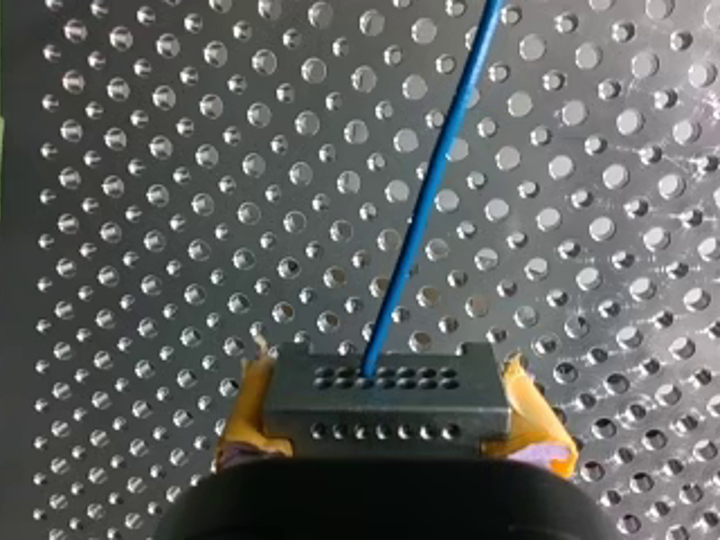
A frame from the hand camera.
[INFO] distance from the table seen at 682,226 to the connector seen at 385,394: 186 mm
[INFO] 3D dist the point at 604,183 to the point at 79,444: 263 mm
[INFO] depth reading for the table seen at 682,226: 252 mm
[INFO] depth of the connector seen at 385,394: 112 mm
